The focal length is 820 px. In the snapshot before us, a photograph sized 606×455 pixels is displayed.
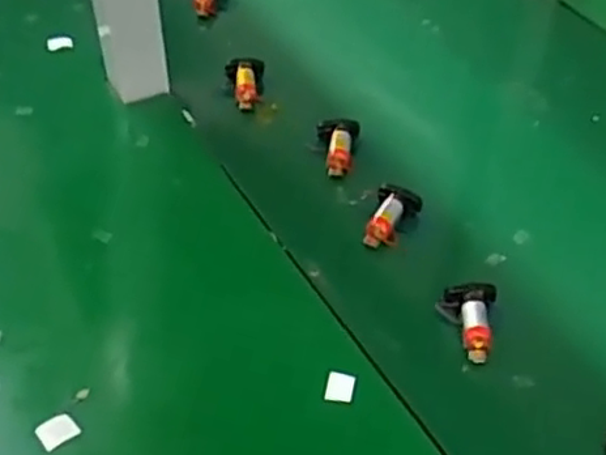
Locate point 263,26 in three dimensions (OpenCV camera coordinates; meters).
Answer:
(-0.038, -0.194, 0.795)

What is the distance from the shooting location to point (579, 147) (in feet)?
2.230

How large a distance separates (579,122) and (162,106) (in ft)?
1.148

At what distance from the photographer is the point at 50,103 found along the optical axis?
0.667 meters

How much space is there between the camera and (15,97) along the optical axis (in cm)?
67.1

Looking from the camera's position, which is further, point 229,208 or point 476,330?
point 229,208

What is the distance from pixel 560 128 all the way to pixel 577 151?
24mm

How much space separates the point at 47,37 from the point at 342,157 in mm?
310

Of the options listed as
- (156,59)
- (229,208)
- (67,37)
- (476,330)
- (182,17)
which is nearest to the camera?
(476,330)

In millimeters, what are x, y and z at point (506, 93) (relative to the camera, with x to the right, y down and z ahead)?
(178, -117, 717)

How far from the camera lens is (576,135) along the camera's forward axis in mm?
686

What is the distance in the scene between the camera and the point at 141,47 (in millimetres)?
646

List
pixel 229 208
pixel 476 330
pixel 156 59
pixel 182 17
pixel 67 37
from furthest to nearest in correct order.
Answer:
1. pixel 182 17
2. pixel 67 37
3. pixel 156 59
4. pixel 229 208
5. pixel 476 330

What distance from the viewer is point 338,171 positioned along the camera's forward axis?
626 mm

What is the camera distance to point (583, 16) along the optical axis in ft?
2.615

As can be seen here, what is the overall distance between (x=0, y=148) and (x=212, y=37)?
0.238 metres

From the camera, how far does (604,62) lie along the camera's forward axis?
0.751 meters

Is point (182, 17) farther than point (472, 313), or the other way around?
point (182, 17)

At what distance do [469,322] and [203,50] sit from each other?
0.384 meters

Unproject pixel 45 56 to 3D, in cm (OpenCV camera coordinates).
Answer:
(-22.3, -14.8, 71.4)

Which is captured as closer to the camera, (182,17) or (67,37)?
(67,37)

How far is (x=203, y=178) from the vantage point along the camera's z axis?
61.2 cm

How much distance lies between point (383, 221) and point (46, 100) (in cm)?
29.9
